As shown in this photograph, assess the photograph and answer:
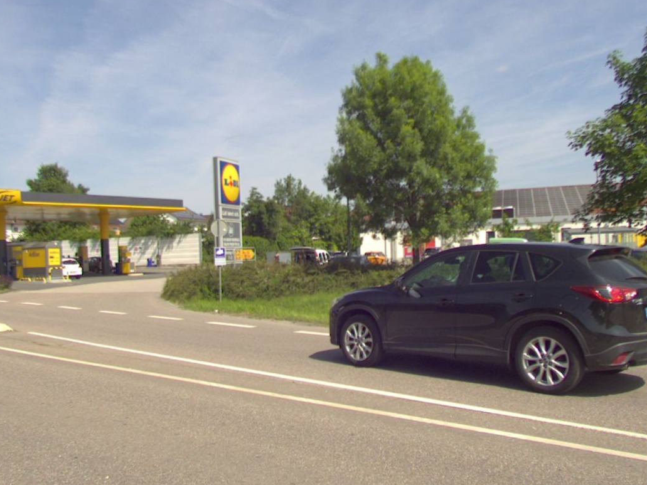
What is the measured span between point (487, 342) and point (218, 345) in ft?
18.2

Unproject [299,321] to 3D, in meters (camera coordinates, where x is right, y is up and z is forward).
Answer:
(-0.61, -1.93, 15.73)

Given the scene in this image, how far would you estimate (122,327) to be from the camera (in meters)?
15.0

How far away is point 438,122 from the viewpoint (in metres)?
19.5

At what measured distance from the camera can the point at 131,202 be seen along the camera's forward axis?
1888 inches

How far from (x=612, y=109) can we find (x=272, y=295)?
493 inches

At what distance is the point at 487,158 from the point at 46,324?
14231 millimetres

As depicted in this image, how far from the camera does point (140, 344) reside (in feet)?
38.2

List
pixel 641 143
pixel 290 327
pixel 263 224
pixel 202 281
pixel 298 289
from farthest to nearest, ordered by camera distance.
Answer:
pixel 263 224 → pixel 202 281 → pixel 298 289 → pixel 641 143 → pixel 290 327

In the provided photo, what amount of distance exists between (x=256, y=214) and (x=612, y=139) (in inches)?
2363

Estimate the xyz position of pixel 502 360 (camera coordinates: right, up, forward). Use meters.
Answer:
(2.03, -1.31, 7.19)

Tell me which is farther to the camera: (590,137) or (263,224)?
(263,224)

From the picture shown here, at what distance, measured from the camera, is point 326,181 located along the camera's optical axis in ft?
73.7

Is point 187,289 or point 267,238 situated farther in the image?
point 267,238

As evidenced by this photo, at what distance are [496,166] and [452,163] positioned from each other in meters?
1.92

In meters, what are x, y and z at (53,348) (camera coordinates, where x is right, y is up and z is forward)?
(-4.85, -1.85, 10.99)

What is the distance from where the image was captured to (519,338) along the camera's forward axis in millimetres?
7065

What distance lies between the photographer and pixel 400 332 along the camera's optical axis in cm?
834

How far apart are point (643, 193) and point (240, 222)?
677 inches

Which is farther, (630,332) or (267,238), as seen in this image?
(267,238)

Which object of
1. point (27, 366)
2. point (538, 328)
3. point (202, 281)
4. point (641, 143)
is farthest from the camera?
point (202, 281)

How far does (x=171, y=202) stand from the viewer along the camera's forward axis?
168ft

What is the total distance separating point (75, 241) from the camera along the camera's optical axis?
6903 cm
